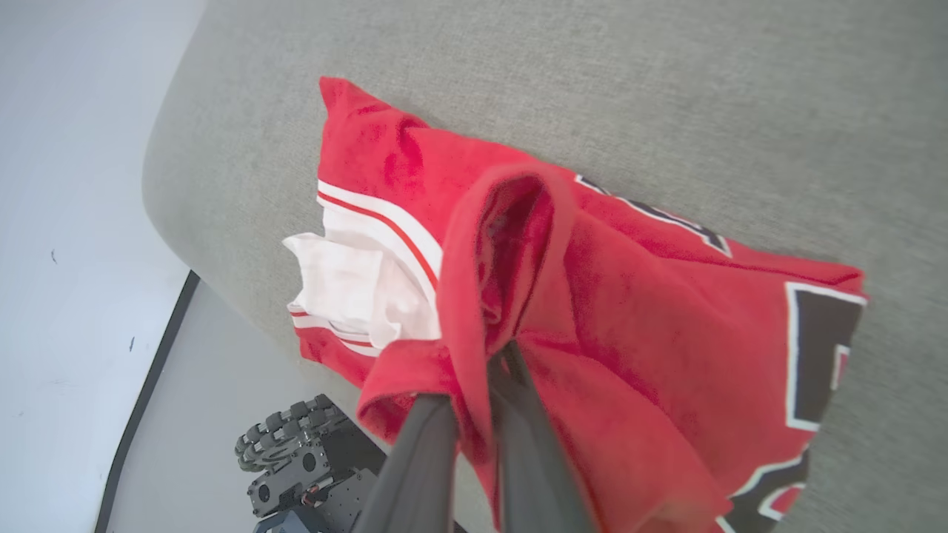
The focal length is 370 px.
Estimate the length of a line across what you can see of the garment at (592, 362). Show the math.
Physical size ~ 25.8 cm
Edges: (297, 254), (807, 442)
Size in the image = sqrt((807 - 297)**2 + (442 - 254)**2) = 544 px
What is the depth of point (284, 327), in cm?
28.3
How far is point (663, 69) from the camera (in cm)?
17.1
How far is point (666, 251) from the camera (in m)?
0.15
